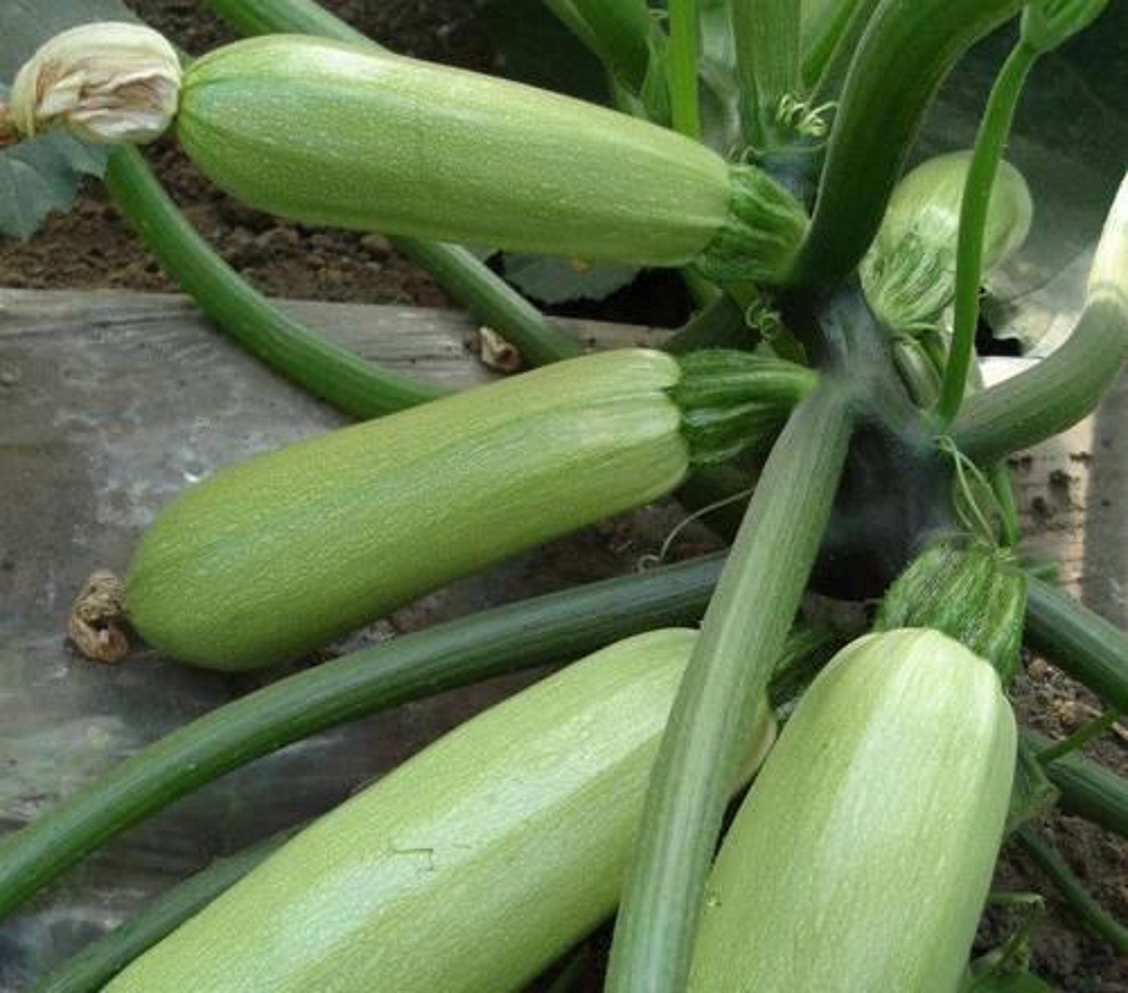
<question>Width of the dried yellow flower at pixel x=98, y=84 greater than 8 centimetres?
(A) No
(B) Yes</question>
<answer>(A)</answer>
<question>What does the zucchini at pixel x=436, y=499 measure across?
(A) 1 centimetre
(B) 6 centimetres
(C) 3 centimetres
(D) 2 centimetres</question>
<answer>(B)</answer>
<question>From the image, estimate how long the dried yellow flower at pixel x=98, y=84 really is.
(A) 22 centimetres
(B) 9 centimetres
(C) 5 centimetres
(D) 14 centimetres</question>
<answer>(C)</answer>
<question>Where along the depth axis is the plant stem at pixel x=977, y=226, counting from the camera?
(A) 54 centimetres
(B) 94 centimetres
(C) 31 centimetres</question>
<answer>(B)</answer>
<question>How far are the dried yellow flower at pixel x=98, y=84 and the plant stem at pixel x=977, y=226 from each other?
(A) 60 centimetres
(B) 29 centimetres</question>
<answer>(B)</answer>
